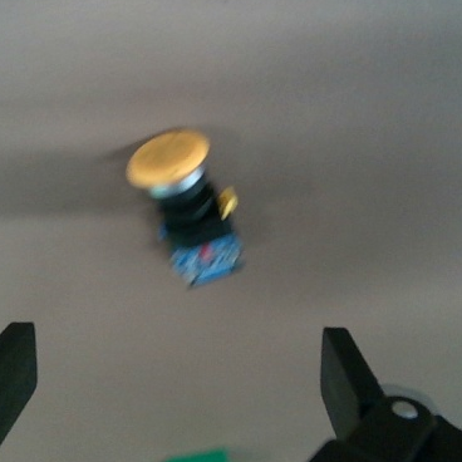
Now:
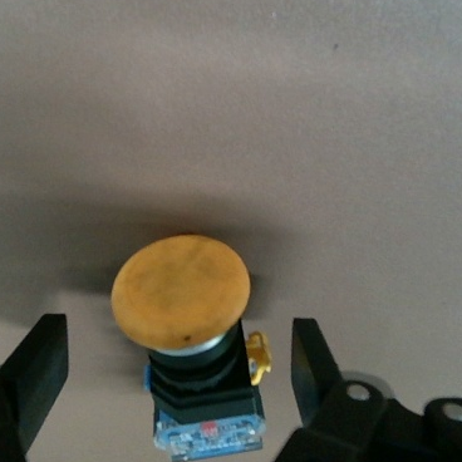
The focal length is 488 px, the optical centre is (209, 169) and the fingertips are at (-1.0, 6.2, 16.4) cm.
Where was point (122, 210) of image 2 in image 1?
[128, 123]
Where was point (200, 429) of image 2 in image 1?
[199, 255]
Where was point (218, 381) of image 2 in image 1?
[202, 216]
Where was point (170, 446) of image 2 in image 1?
[182, 274]
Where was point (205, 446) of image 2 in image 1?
[205, 272]
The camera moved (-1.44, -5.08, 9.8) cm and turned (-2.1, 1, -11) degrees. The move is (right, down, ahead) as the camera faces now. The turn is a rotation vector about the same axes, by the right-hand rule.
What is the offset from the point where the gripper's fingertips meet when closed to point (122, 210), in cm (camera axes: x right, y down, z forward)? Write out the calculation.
In image 1: (128, 123)
Lens distortion: small
Without the rotation = (128, 123) rotated by (2.1, -1, 11) degrees = (131, 89)
Parallax in y = 89 − 210 = -121 px
Pixels from centre = 89 − 169 = -80 px
Depth = (focal length × move down − pixels from centre × move ahead) ÷ parallax = (488 × (-5.08) − (-80) × 9.8) ÷ (-121) = (-2479.04 − (-784)) ÷ (-121) = -1695.04 ÷ (-121) = 14.0 cm
Right of the camera = (x − centre x) × depth ÷ focal length = (122 − 209) × 14.0 ÷ 488 = -2.5 cm
Down from the camera = (y − centre y) × depth ÷ focal length = (210 − 169) × 14.0 ÷ 488 = 1.2 cm
Offset = (right, down, depth) − fingertips = (-2.5, 1.2, 14.0) − (-1.0, 6.2, 16.4) = (-1.5, -5.0, -2.4) cm
Is that point where the fingertips would close? no
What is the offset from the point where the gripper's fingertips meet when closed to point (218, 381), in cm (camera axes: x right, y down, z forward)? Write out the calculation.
In image 1: (202, 216)
Lens distortion: small
Without the rotation = (202, 216) rotated by (2.1, -1, 11) degrees = (186, 195)
Parallax in y = 195 − 381 = -186 px
Pixels from centre = 195 − 169 = 26 px
Depth = (focal length × move down − pixels from centre × move ahead) ÷ parallax = (488 × (-5.08) − 26 × 9.8) ÷ (-186) = (-2479.04 − 254.8) ÷ (-186) = -2733.84 ÷ (-186) = 14.7 cm
Right of the camera = (x − centre x) × depth ÷ focal length = (218 − 209) × 14.7 ÷ 488 = 0.3 cm
Down from the camera = (y − centre y) × depth ÷ focal length = (381 − 169) × 14.7 ÷ 488 = 6.4 cm
Offset = (right, down, depth) − fingertips = (0.3, 6.4, 14.7) − (-1.0, 6.2, 16.4) = (1.3, 0.2, -1.7) cm
Is that point where the fingertips would close? yes
